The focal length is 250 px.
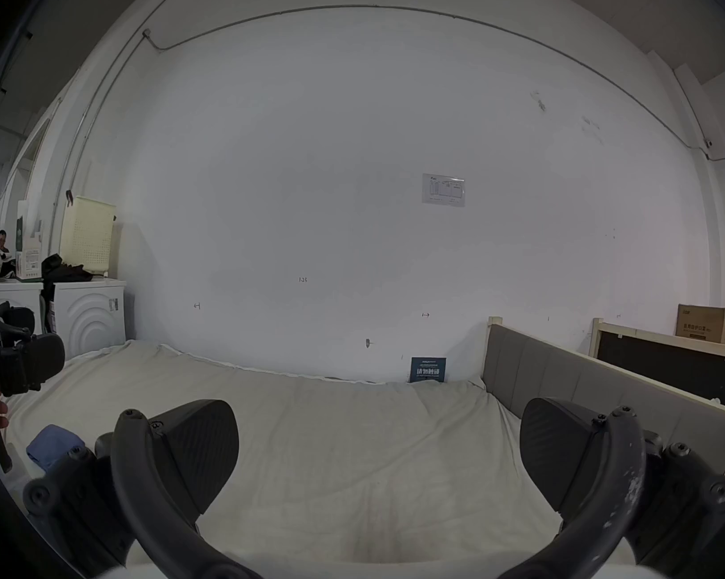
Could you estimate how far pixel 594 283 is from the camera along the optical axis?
1151 millimetres

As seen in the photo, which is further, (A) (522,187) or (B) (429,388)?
(A) (522,187)

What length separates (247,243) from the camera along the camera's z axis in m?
1.237

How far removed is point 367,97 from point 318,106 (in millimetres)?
291

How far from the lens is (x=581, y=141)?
1109 mm

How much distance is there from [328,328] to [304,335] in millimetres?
130

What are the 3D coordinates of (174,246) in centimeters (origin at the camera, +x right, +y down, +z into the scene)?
(-115.7, -24.8, 126.2)

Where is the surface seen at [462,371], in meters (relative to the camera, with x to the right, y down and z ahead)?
(0.517, 0.438, 1.210)

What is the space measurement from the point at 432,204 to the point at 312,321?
33.20 inches

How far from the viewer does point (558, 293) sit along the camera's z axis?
1.171 m

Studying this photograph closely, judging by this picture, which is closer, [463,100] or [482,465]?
[482,465]

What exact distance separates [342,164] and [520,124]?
1.148m

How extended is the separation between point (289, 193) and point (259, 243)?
300 mm

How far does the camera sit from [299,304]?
4.056 feet

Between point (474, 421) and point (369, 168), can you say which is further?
point (369, 168)

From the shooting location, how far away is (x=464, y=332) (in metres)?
1.206

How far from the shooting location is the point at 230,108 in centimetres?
120.7

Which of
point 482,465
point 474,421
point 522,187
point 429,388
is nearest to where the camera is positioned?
point 482,465

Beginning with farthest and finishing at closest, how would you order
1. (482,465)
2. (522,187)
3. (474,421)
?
(522,187), (474,421), (482,465)

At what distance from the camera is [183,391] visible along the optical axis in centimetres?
77.1

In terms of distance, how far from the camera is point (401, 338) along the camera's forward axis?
1.222m

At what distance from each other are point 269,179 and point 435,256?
3.160 ft

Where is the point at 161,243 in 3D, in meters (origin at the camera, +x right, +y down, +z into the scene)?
(-1.287, -0.275, 1.268)
